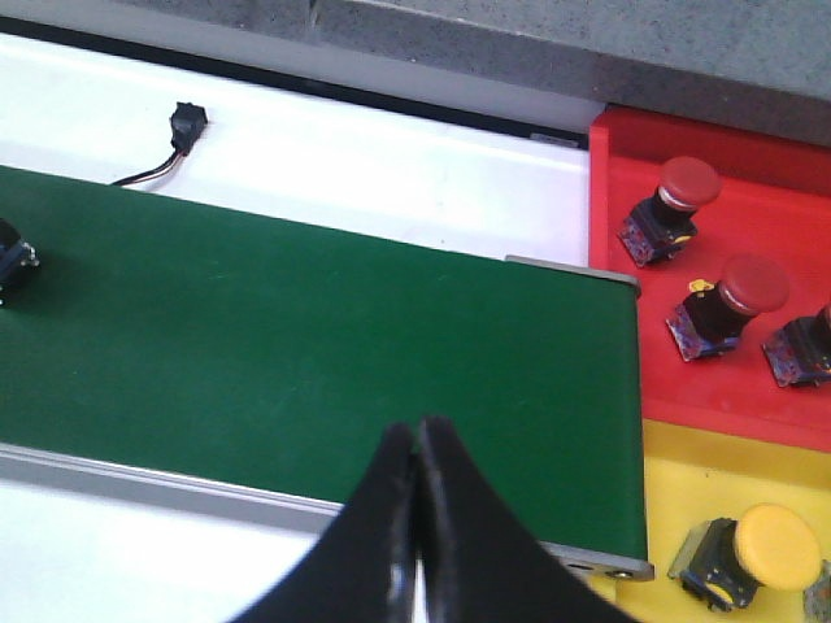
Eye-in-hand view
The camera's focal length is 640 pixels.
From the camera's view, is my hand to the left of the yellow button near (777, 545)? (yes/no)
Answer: Yes.
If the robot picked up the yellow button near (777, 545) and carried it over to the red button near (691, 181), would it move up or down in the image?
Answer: Up.
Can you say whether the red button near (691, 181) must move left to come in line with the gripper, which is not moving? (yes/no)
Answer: Yes.
